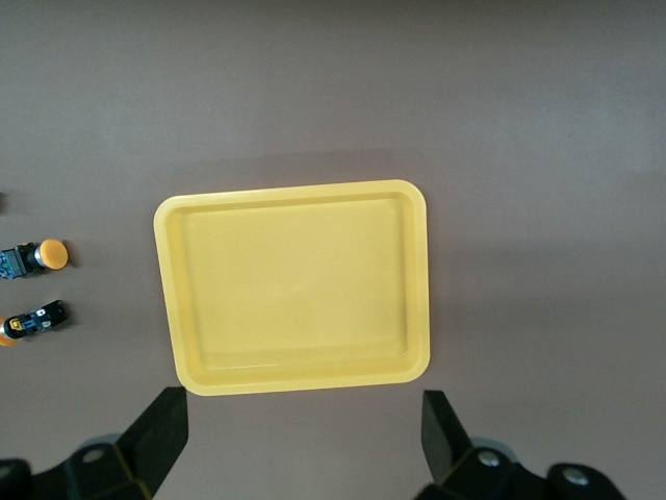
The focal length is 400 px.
How far back from the lens is the surface at (287, 145)?
50.0 cm
Find the real distance, not the image one, between the surface at (517, 257) and the surface at (315, 211).
27.1 cm
Estimate the camera's range to the surface at (315, 211).
51.3 cm
